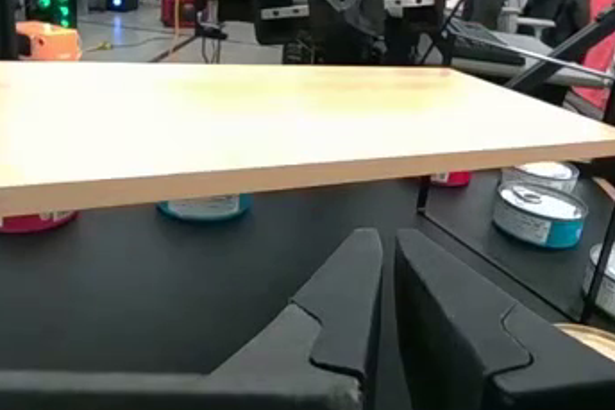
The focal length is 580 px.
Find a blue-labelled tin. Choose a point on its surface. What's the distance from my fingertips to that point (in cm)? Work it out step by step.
Where the fingertips would meet: pixel (383, 264), depth: about 11.0 cm
Blue-labelled tin: pixel (537, 212), depth: about 54.2 cm
Forward = object depth - fingertip depth = 54.2 - 11.0 = 43.2 cm
Right of the fingertips: about 18.4 cm
Down from the fingertips: about 2.7 cm
Straight-line distance = sqrt(forward^2 + right^2 + down^2) = sqrt(43.2^2 + 18.4^2 + 2.7^2) = 47.0 cm
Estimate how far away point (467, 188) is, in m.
0.651
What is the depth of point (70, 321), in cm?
36.4
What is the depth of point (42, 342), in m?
0.342
